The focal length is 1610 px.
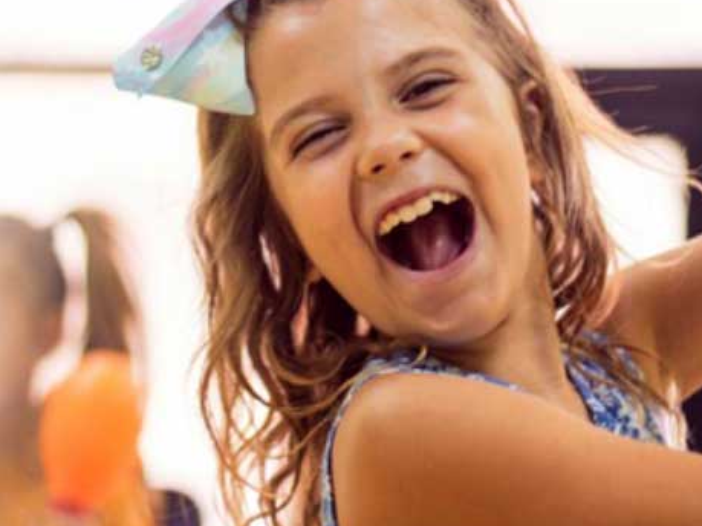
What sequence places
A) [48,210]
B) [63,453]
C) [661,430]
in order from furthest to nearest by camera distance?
[48,210] > [63,453] > [661,430]

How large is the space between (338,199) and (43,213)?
2.44 metres

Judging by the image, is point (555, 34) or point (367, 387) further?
point (555, 34)

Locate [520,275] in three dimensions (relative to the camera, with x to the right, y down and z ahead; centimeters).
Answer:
(9, 1, 85)

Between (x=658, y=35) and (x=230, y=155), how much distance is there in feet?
7.09

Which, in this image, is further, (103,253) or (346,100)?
(103,253)

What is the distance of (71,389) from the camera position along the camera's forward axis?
102 inches

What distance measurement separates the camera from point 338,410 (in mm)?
846

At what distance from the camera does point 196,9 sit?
0.85m

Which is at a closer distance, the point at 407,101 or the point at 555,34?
the point at 407,101

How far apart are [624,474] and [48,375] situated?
219 centimetres

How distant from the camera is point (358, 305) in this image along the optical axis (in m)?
0.83

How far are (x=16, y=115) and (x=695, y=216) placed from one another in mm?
1368

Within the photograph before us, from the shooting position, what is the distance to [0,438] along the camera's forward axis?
275 centimetres

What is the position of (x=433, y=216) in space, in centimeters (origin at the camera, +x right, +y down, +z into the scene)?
(4, -2, 84)

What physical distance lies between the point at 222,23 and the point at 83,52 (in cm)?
242

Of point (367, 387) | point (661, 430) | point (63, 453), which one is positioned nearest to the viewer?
point (367, 387)

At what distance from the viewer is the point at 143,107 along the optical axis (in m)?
3.29

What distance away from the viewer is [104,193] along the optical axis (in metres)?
3.12

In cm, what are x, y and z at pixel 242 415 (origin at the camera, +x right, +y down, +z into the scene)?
(-8, 11, 123)

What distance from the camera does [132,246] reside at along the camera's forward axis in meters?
2.77

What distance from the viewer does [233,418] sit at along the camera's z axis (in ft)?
3.21

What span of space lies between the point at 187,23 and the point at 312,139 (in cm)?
9
